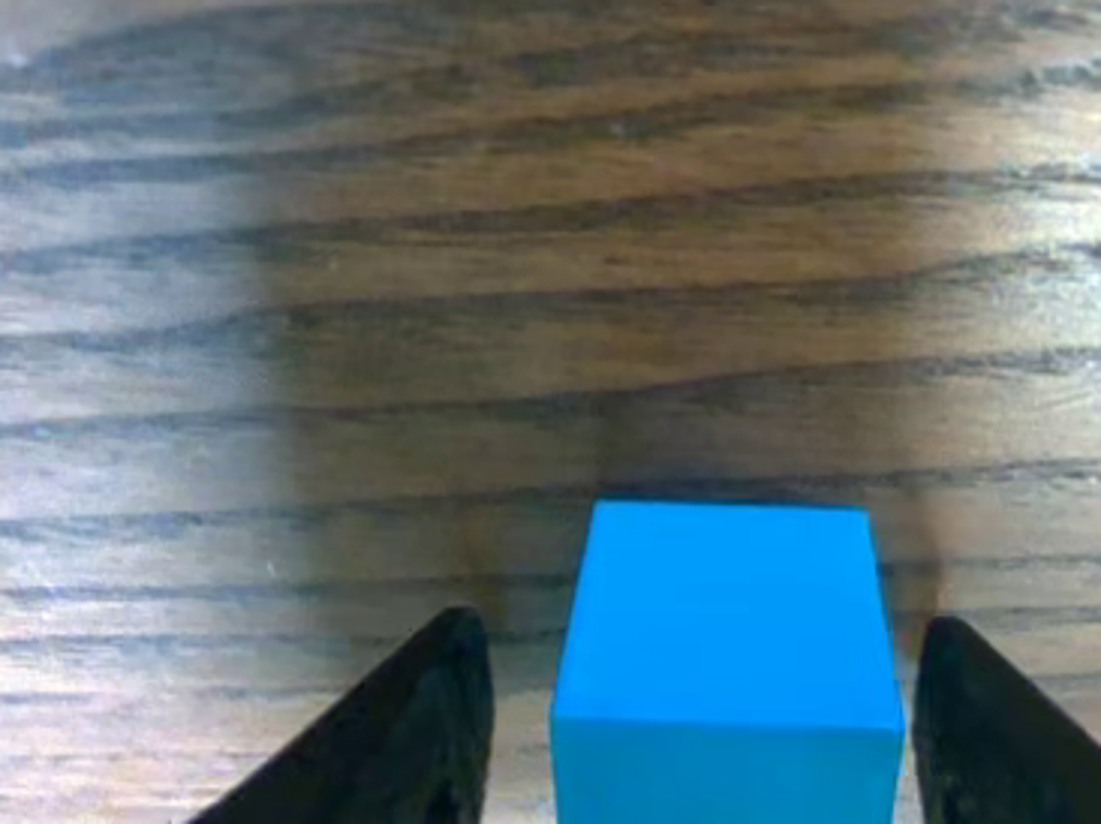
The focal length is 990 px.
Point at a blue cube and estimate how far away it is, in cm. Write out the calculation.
Pixel: (723, 696)
Edges: (555, 699), (897, 699)
Span in the image = 897 - 555 = 342 px
Physical span ~ 2.5 cm
Depth = focal length * physical span / span in the image = 990 * 2.5 / 342 = 7.2 cm
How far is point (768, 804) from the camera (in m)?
0.072
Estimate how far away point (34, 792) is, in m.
0.112
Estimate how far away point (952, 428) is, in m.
0.087
